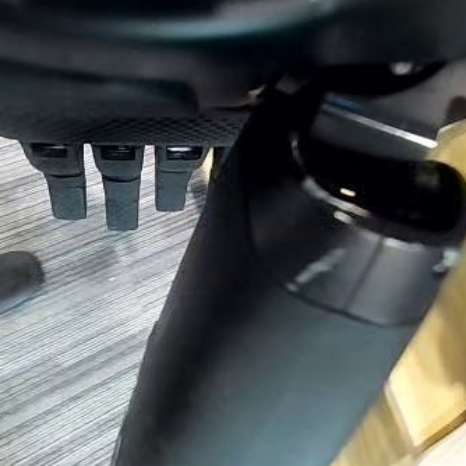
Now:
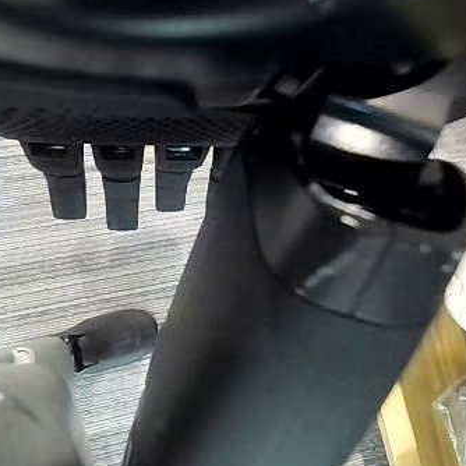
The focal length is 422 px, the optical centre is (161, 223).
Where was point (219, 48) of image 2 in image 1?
on the gripper
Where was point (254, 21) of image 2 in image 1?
on the gripper
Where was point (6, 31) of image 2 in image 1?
on the gripper
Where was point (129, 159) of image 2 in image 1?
on the gripper
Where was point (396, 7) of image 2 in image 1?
on the gripper
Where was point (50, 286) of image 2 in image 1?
out of view
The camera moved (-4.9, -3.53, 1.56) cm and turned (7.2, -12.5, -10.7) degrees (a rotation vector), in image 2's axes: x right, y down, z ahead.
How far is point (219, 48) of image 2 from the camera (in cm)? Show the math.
Same point in image 1: it moves with the camera, so can't triangulate
Depth ~ 5.1 cm
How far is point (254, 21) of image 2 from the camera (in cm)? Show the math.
Same point in image 1: it moves with the camera, so can't triangulate
Depth ~ 4.9 cm
